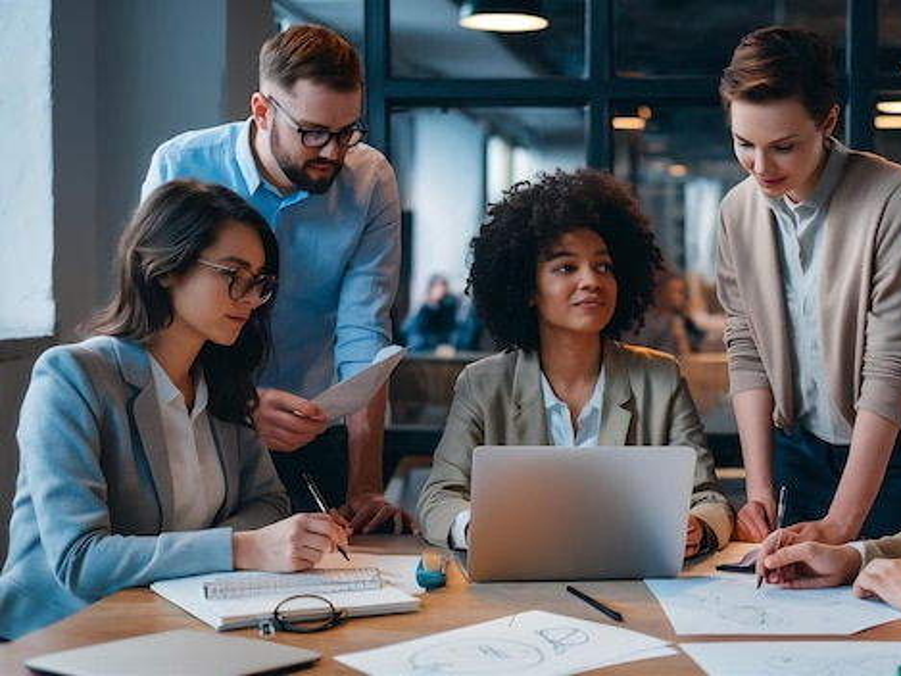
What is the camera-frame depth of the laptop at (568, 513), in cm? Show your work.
Opposite edges: (469, 513), (692, 513)
Actual size across the view: about 33.4 cm
Apparent size = 692 - 469 = 223 px
Focal length: about 1360 px
Depth = focal length * actual size / apparent size = 1360 * 33.4 / 223 = 203.7 cm
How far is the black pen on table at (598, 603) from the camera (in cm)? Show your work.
Opposite edges: (565, 587), (623, 620)
Actual size across the view: about 9.2 cm
Apparent size = sqrt((623 - 565)^2 + (620 - 587)^2) = 67 px
Depth = focal length * actual size / apparent size = 1360 * 9.2 / 67 = 186.7 cm
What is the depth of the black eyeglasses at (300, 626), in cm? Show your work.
Opposite edges: (260, 622), (343, 618)
Actual size across the view: about 10.8 cm
Apparent size = sqrt((343 - 260)^2 + (622 - 618)^2) = 83 px
Depth = focal length * actual size / apparent size = 1360 * 10.8 / 83 = 177.0 cm
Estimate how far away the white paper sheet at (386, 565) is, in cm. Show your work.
Opposite edges: (315, 569), (415, 574)
Actual size across the view: about 15.4 cm
Apparent size = sqrt((415 - 315)^2 + (574 - 569)^2) = 100 px
Depth = focal length * actual size / apparent size = 1360 * 15.4 / 100 = 209.4 cm
